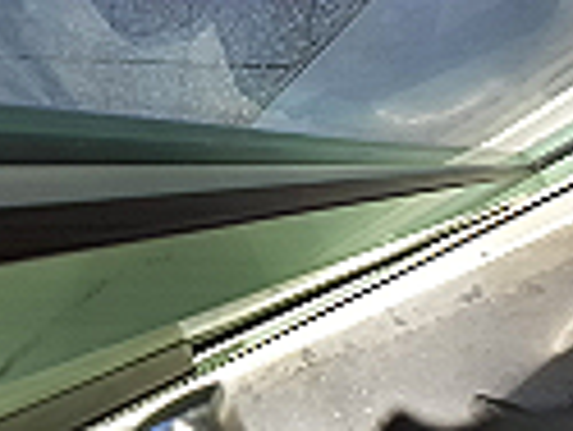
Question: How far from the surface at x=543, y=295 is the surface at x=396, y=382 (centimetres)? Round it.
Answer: about 44 cm

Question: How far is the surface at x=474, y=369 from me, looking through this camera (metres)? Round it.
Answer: about 0.97 m

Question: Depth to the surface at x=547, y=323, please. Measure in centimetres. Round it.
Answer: about 87 cm

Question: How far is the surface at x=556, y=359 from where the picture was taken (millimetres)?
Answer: about 867 mm

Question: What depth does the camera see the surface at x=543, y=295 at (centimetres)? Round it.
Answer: about 87 cm

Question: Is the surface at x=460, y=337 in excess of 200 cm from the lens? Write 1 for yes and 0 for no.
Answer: 0

